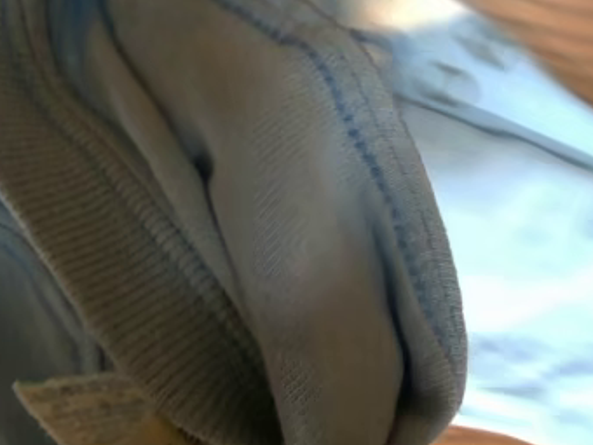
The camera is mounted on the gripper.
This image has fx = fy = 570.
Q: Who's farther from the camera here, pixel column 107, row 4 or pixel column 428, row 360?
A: Pixel column 107, row 4
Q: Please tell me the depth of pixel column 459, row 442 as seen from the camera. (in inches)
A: 11.6 in
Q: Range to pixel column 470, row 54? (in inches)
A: 7.6 in
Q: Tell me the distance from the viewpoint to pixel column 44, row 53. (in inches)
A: 6.5 in
